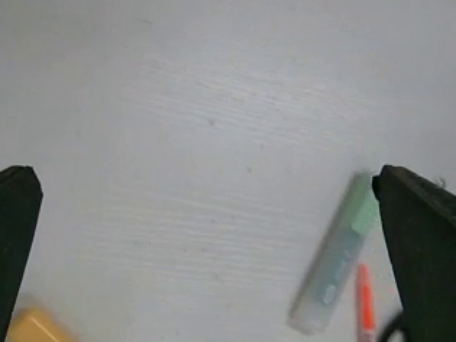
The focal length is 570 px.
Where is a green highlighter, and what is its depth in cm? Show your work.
Location: (359, 215)
Edge pixels: (305, 332), (371, 188)
Size in the image = sqrt((371 - 305)^2 + (332 - 188)^2) = 158 px
Physical size ≈ 10.8 cm
Depth = focal length * physical size / size in the image = 570 * 10.8 / 158 = 39.0 cm
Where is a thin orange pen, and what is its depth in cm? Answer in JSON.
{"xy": [365, 296], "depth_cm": 39.7}
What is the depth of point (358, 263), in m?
0.402
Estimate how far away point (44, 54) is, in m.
0.362
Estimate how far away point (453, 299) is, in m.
0.102
